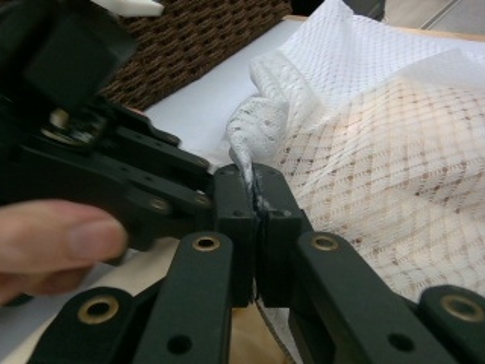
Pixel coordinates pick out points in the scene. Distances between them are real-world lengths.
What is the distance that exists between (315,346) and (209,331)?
0.04 m

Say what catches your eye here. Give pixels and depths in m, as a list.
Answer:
- hem [248,162]: 0.138 m

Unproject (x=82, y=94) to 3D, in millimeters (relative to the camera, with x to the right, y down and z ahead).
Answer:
(-47, -25, 93)

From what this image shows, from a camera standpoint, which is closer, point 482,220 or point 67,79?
point 67,79

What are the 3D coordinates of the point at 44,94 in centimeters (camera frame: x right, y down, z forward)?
(-5.7, -2.5, 9.2)

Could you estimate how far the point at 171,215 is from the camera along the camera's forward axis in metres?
0.11

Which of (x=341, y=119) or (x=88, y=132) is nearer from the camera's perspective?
(x=88, y=132)

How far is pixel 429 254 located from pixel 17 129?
166 millimetres

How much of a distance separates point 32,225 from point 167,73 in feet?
0.88

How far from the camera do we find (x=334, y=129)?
7.37 inches

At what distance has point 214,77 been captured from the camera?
0.35 meters

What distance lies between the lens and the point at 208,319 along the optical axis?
63mm

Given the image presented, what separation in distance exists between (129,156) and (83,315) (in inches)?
3.81

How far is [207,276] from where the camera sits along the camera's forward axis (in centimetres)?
7.5

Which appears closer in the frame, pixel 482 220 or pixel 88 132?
pixel 88 132

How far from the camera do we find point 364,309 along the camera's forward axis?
6.6 centimetres

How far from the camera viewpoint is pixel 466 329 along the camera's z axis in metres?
0.06

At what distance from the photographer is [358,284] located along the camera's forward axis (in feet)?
0.24
